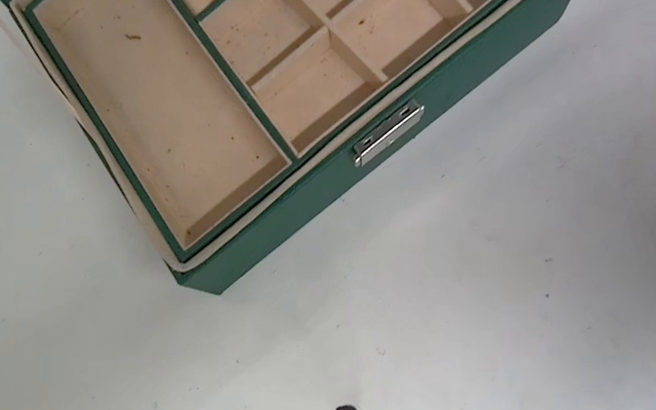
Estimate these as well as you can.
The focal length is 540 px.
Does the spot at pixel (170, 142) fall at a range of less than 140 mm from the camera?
no

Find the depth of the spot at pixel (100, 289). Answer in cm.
30.5 cm

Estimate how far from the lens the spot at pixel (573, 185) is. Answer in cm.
28.9 cm

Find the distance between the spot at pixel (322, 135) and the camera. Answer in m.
0.249 m

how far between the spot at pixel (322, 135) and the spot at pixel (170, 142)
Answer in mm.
77 mm

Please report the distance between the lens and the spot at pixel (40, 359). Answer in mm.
300 mm

